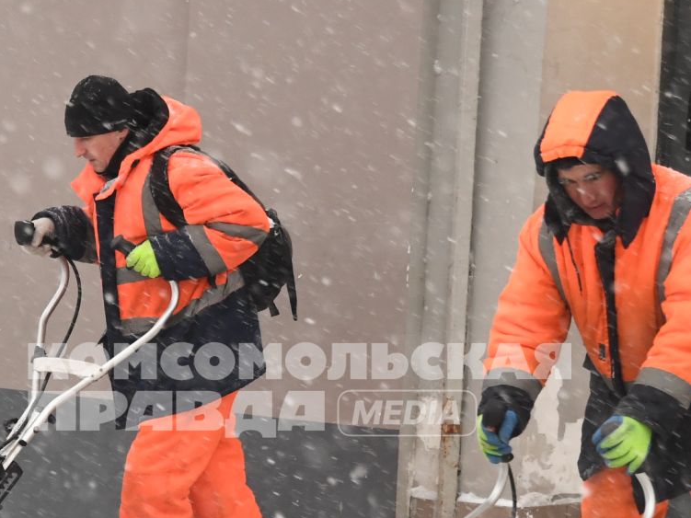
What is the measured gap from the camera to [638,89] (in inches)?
556

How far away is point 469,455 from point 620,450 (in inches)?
215

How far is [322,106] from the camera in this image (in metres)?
14.7

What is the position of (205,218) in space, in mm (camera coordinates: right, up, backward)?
(-459, 133, -11426)

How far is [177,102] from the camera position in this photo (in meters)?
13.2

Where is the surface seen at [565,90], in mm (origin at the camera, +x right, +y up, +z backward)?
(890, 681, -14179)

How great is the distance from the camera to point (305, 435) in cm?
1520

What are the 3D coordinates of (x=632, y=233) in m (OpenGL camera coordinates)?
(0.79, 0.07, -9.68)

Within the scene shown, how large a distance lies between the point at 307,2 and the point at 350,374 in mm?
1591

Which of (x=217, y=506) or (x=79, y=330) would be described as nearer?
(x=217, y=506)

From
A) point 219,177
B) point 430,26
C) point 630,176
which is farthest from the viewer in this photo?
point 430,26

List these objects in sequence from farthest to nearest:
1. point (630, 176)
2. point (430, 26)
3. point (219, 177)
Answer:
point (430, 26) > point (219, 177) > point (630, 176)

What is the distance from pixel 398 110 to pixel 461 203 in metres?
0.51

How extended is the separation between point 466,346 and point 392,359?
450mm

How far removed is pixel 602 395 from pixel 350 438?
4.70 m

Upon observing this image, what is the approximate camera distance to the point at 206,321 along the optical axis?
1180 cm

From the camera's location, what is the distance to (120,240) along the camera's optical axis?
37.5 feet

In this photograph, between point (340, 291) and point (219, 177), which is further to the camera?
point (340, 291)

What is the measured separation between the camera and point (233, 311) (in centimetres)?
1186

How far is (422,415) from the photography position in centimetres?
1459

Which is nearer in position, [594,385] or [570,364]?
[594,385]

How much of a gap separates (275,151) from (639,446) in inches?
234

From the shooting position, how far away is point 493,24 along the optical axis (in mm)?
14288
